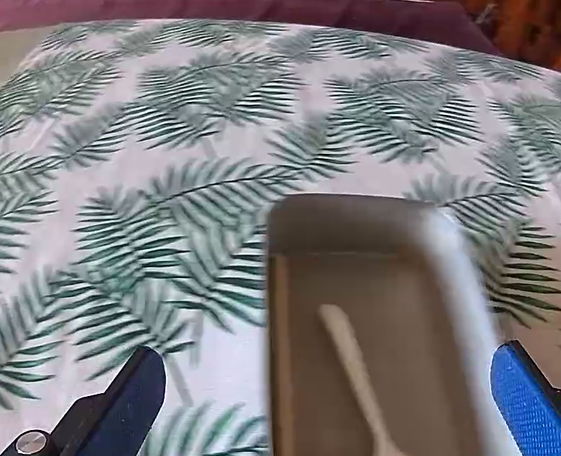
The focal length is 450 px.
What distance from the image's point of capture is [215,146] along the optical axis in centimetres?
37.6

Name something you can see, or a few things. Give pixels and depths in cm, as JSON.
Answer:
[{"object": "grey rectangular tray", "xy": [287, 386], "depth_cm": 23.3}, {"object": "tablecloth", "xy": [113, 185], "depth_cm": 33.4}]

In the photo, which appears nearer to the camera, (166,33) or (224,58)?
(224,58)

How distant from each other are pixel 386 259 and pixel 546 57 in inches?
29.76

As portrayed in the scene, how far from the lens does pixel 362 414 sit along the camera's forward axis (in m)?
0.226

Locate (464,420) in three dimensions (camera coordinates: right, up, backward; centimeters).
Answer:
(10.4, -11.2, -22.4)

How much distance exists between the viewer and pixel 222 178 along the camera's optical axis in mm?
349

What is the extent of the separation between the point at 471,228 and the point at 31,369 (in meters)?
0.334

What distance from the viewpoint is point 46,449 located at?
0.072 m

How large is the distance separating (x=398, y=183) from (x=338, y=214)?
0.114 meters

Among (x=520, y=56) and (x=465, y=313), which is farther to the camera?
(x=520, y=56)

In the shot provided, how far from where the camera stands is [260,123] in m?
0.406

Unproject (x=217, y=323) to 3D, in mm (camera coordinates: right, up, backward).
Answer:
(-38, -57, -261)

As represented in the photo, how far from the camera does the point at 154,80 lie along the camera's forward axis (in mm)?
449

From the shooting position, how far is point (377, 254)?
298 millimetres

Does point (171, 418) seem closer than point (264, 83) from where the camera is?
Yes

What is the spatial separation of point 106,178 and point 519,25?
37.57 inches

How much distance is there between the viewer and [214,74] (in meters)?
0.463
